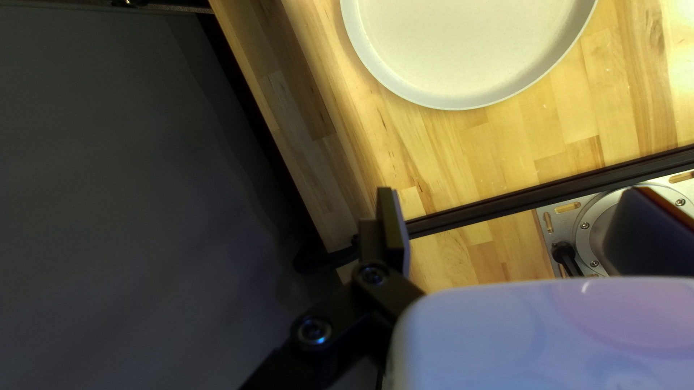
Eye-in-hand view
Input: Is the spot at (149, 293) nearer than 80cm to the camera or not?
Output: yes
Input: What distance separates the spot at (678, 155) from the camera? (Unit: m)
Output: I'd say 0.409m.
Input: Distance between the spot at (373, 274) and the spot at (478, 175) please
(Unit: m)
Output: The distance is about 0.400m.
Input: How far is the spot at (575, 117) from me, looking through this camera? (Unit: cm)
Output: Approximately 42.1cm.
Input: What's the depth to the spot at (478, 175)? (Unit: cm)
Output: Its depth is about 46.8cm.
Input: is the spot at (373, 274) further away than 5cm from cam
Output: yes
